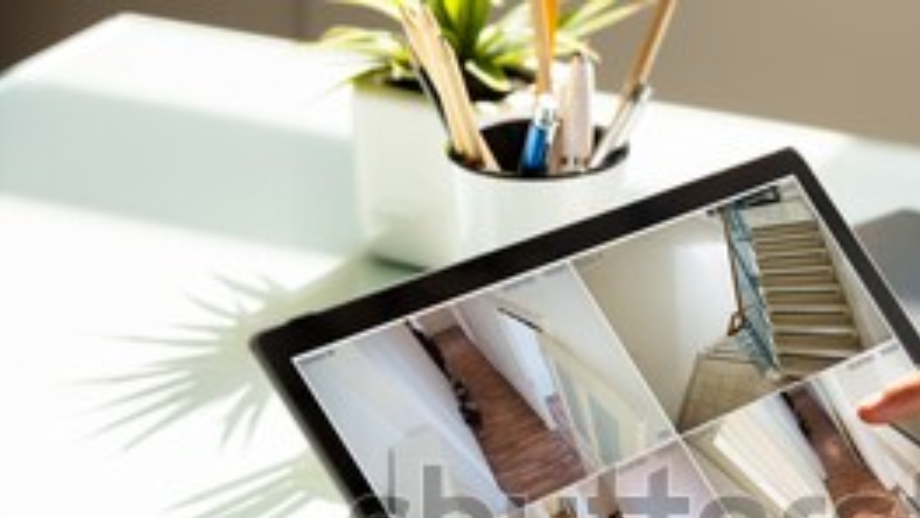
the white plant pot measured width:
0.10 metres
sensor-to-pen holder distance:
1.80 metres
the pen holder size along longest axis:
0.09 metres
nearest pick (the white plant pot, the laptop @ <610, 502>):
The laptop
